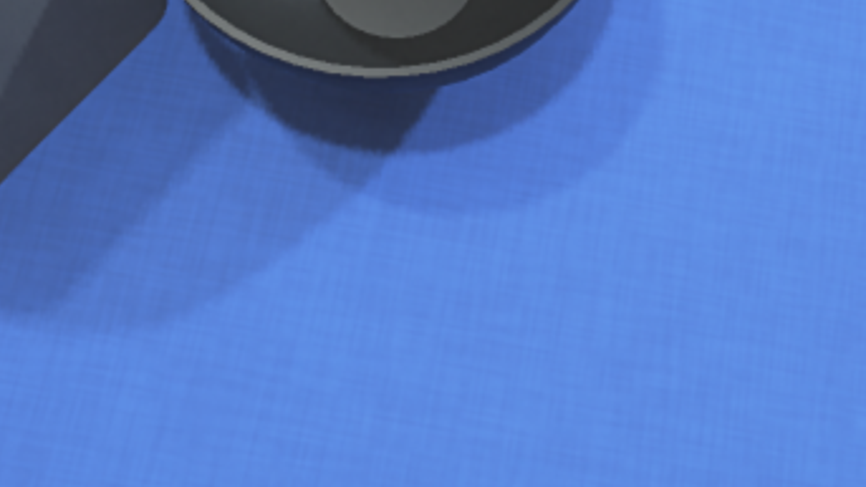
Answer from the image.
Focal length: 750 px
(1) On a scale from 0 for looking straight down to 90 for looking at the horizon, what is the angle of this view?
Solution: 15 deg.
